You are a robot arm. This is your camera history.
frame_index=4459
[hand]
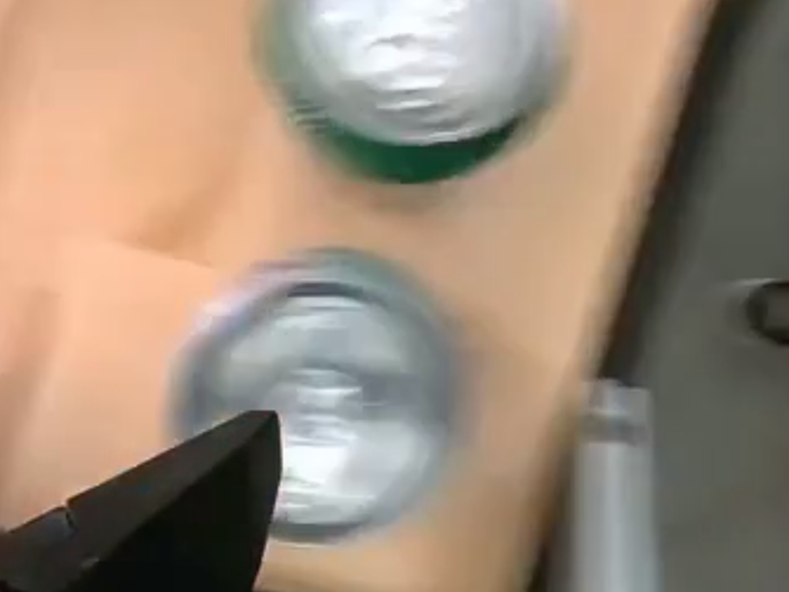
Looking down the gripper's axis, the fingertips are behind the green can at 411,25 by 0.066 meters.
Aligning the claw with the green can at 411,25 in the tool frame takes 0.024 meters left and 0.057 meters up.
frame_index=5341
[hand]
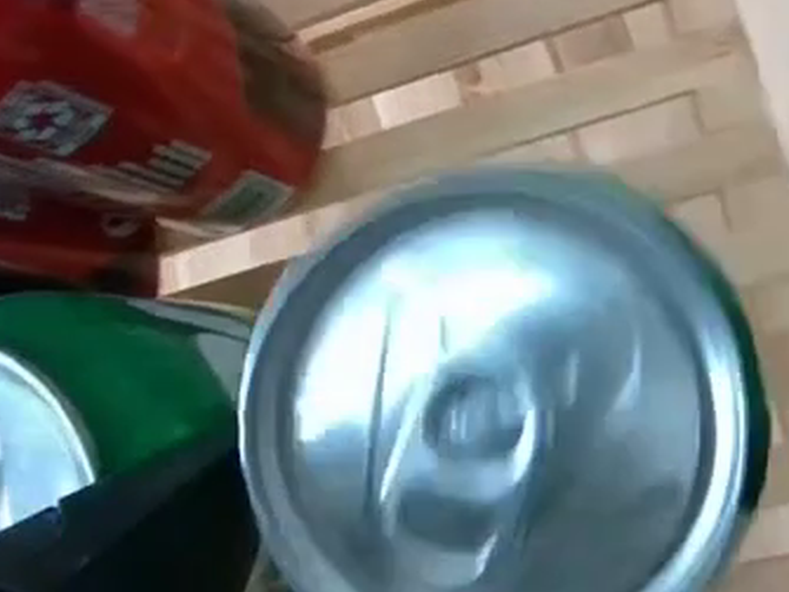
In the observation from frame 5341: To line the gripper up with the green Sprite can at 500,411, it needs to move 0.008 meters left.
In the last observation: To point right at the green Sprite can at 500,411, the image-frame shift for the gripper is up.
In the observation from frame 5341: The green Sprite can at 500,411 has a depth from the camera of 0.081 meters.
